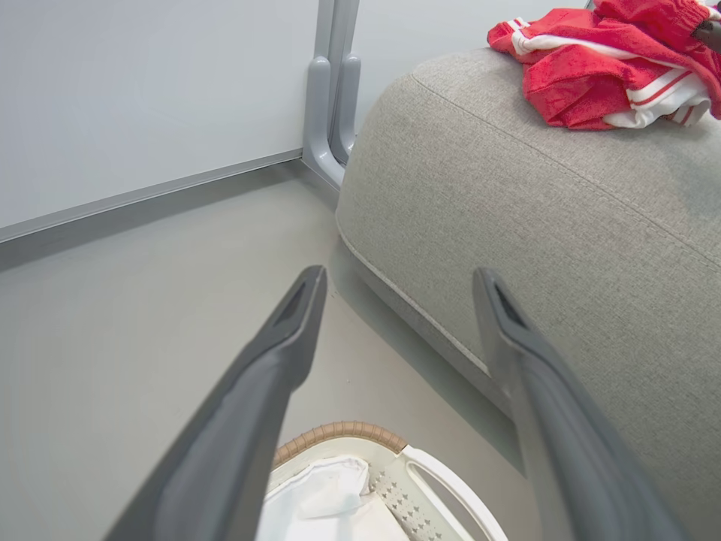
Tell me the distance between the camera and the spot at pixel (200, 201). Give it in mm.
Roughly 687 millimetres.

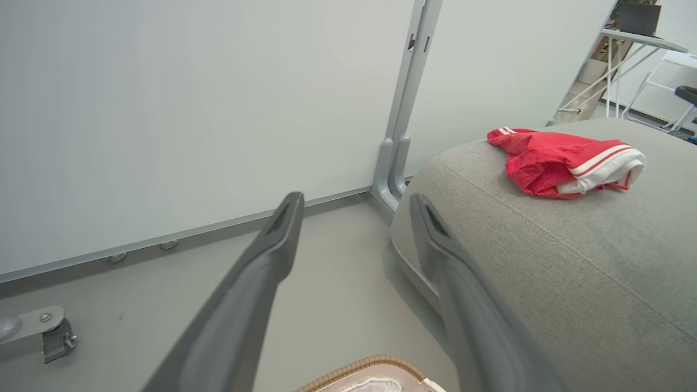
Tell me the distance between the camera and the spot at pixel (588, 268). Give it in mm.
Roughly 322 millimetres.

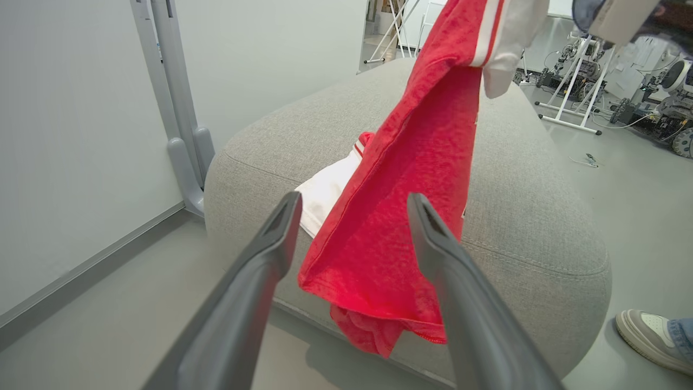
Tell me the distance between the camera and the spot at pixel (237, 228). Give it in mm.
Roughly 391 millimetres.

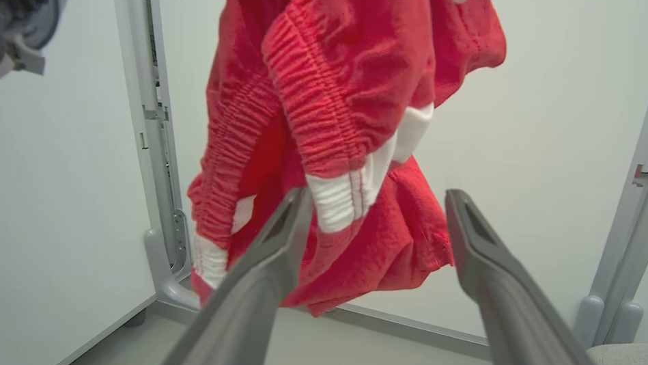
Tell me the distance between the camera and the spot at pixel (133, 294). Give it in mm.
Roughly 835 millimetres.

